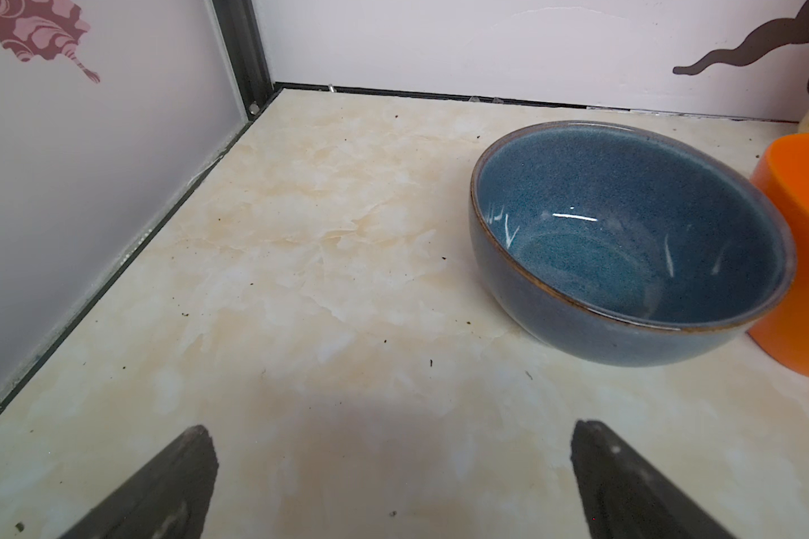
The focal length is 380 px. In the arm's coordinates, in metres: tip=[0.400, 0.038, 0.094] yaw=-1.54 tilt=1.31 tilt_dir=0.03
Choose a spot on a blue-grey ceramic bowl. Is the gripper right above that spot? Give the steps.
Blue-grey ceramic bowl: at (634, 250)
Where the gripper would land: (394, 535)
Gap right in the image: about 0.144 m
Gap up in the image: about 0.124 m
Image right, in the arm's axes = (cos(yaw), sin(yaw)) = (cos(-1.54), sin(-1.54)) = (0.031, -1.000)
Image up, in the arm's axes = (-sin(yaw), cos(yaw)) = (1.000, 0.031)
Move = gap right * image right + gap up * image up = 0.144 * (0.031, -1.000) + 0.124 * (1.000, 0.031) = (0.128, -0.140) m
Goal = tip + move = (0.400, 0.038) + (0.128, -0.140) = (0.528, -0.102) m
Distance to move = sqrt(0.128^2 + (-0.140)^2) = 0.190 m
Lined up (within 0.02 m)? 0.190 >= 0.02, so no
